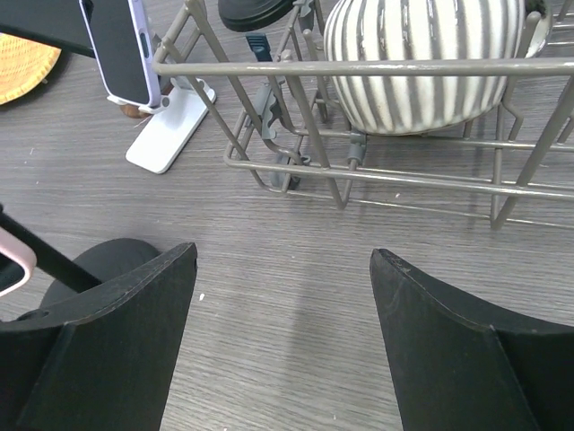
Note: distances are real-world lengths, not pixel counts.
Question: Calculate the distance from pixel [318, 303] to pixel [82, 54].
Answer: I'd say 13.0 inches.

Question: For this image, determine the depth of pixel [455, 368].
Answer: Approximately 2.9 inches.

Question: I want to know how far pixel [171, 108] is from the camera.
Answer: About 15.2 inches from the camera.

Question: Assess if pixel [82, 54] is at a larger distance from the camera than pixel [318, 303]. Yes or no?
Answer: Yes.

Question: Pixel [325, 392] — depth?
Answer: Somewhere near 8.7 inches.

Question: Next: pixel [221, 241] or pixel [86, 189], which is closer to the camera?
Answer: Pixel [221, 241], I think.

